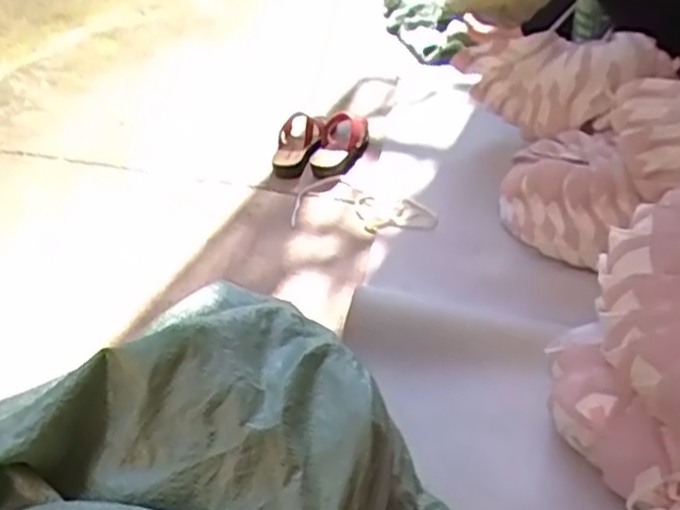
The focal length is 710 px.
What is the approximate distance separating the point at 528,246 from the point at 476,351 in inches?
11.70

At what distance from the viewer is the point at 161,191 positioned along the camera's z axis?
1.699 m

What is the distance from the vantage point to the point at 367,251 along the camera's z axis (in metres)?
1.314

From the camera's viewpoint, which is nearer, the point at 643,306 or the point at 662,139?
the point at 643,306

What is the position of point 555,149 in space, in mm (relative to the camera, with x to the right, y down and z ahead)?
(420, -205, 1383)

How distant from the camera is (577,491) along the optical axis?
2.734 feet

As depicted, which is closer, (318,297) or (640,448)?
(640,448)

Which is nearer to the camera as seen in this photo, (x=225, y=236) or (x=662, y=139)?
(x=662, y=139)

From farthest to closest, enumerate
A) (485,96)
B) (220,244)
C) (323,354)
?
(485,96), (220,244), (323,354)

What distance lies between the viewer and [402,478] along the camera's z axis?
2.524ft

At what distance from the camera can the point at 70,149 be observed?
5.789 feet

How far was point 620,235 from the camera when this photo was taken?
82.2cm

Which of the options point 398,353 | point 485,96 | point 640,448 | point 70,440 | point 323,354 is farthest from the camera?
point 485,96

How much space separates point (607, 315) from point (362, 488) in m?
0.352

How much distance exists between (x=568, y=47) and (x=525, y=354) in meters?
0.802

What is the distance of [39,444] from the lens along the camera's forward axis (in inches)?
21.71

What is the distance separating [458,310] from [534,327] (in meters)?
0.126

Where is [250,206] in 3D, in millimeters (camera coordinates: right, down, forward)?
(-187, -101, 1480)

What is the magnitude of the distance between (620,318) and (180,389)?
473 millimetres

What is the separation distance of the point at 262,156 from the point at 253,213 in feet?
0.590

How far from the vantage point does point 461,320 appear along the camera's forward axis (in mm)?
1131

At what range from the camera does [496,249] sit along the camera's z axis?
49.87 inches

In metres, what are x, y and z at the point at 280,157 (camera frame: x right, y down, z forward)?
(-0.132, -0.217, 1.581)
